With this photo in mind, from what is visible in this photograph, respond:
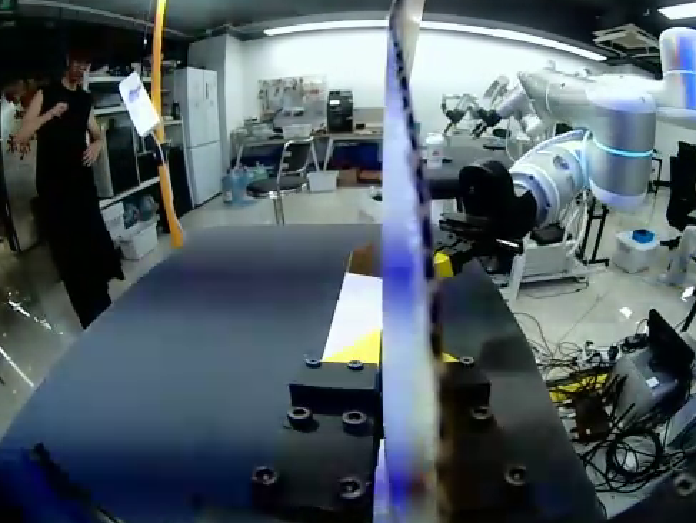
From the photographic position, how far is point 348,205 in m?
3.47

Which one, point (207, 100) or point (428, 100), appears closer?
point (207, 100)

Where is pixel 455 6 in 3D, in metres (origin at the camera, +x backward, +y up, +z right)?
(-3.120, 3.825, 1.488)

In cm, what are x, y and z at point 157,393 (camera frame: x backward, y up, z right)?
(-28.5, -16.3, -23.1)

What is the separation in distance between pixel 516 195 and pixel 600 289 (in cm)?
192.6

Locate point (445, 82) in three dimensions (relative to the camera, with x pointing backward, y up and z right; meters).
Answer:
(-3.999, 2.841, 1.485)

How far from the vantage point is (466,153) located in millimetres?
1758

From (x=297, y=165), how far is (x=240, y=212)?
209.3 cm

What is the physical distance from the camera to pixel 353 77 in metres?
4.13

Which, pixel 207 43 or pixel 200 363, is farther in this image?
pixel 207 43

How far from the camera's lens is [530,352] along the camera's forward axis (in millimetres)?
312

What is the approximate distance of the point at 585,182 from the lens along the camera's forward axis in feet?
1.15

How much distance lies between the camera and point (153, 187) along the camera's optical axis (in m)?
2.96

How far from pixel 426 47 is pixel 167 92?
396.7 centimetres

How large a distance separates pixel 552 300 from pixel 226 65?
5.05m

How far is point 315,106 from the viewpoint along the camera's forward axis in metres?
4.37

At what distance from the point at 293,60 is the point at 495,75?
3.38 m

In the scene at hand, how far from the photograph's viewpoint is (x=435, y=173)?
1285 millimetres

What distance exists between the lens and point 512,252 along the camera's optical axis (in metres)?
0.32

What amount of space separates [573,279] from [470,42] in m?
4.25

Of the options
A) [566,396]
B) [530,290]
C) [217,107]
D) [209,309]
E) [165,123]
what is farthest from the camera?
[217,107]

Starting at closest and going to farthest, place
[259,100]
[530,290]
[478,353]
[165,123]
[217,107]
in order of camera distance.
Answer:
[478,353]
[530,290]
[165,123]
[217,107]
[259,100]

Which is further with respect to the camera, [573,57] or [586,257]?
[573,57]
